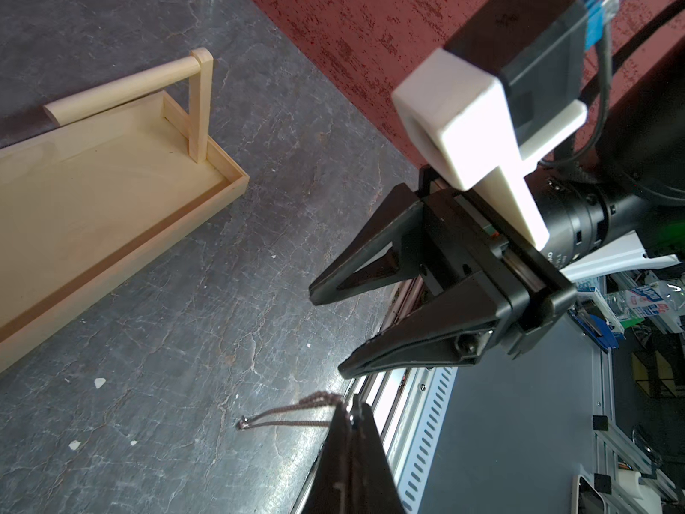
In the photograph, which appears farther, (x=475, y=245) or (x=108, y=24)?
(x=108, y=24)

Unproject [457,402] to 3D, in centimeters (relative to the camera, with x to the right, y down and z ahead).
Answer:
(18.8, 22.2, 46.6)

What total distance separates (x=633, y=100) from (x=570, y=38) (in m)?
0.10

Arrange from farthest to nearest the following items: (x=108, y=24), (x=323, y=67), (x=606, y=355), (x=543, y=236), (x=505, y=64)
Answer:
(x=606, y=355) > (x=323, y=67) > (x=108, y=24) > (x=543, y=236) > (x=505, y=64)

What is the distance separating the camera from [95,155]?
355 millimetres

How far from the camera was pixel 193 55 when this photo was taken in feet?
0.95

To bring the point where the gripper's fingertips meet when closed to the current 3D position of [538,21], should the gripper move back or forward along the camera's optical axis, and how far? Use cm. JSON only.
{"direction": "back", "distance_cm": 2.3}

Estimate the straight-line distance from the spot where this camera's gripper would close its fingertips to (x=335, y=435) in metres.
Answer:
0.02

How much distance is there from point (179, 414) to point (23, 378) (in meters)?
0.13

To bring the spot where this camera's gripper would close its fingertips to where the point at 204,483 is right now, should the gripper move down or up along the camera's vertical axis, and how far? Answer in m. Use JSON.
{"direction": "down", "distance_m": 0.162}

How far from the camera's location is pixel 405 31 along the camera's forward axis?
54.3 cm

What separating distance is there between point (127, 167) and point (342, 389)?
38.1cm

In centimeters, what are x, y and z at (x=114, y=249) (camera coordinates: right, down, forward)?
(-25.2, -0.8, 32.9)

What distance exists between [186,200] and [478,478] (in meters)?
0.57

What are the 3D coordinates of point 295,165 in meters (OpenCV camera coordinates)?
(-0.078, -0.144, 0.491)

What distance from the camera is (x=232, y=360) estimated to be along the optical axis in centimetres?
34.5

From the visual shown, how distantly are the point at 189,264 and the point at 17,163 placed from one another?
18.0 centimetres

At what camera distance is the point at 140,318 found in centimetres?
32.0

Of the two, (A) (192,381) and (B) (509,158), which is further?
(A) (192,381)

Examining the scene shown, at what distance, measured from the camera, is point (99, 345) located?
0.30 metres

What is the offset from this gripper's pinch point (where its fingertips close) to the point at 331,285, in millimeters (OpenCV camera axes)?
(-10, -35, 73)

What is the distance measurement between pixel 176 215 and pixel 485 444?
56.2 centimetres

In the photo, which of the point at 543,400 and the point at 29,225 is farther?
the point at 543,400

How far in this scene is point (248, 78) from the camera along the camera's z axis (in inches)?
20.12

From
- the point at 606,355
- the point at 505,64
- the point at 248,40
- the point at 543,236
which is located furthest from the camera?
the point at 606,355

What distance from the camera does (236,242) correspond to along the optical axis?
0.40 m
